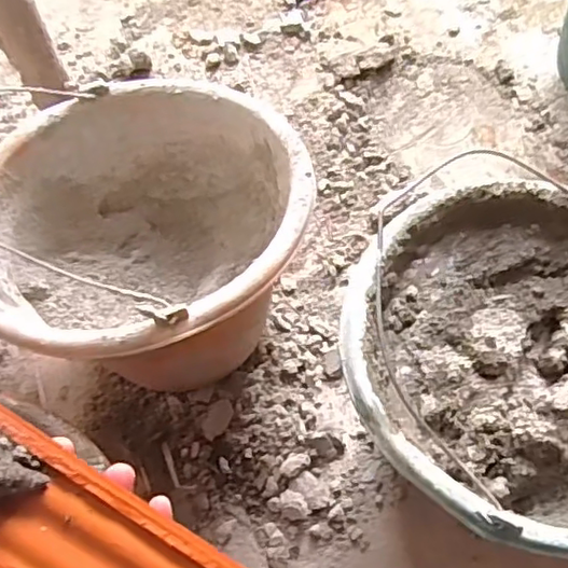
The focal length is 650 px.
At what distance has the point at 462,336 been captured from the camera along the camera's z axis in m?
0.456

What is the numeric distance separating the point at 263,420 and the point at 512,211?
27.1 cm

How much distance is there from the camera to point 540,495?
45.1 centimetres

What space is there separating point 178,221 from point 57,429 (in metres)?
0.258

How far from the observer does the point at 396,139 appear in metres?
0.741

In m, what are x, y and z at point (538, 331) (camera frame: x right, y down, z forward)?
(0.192, 0.037, 0.482)

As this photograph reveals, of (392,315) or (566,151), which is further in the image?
(566,151)

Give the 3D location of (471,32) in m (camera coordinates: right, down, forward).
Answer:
(0.231, -0.305, 0.822)

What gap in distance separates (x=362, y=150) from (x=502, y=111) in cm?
17.8

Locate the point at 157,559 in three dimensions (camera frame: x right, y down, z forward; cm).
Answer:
(-6.0, 13.0, 29.6)

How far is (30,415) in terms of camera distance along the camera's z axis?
0.420 metres

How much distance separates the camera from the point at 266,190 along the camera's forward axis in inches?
21.57

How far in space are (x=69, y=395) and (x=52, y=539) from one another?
32.6 centimetres

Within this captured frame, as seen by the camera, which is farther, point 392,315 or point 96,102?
point 96,102

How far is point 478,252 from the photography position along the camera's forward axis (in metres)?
0.498

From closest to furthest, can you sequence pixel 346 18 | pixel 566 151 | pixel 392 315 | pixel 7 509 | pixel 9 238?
1. pixel 7 509
2. pixel 392 315
3. pixel 9 238
4. pixel 566 151
5. pixel 346 18

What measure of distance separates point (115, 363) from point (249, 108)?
0.248m

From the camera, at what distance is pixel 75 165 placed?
561 mm

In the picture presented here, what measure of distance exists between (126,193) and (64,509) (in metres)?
0.361

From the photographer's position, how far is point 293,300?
0.644 meters

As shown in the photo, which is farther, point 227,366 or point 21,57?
point 21,57

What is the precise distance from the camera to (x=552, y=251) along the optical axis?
504 mm

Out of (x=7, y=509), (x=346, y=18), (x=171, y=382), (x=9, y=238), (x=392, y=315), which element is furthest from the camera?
(x=346, y=18)
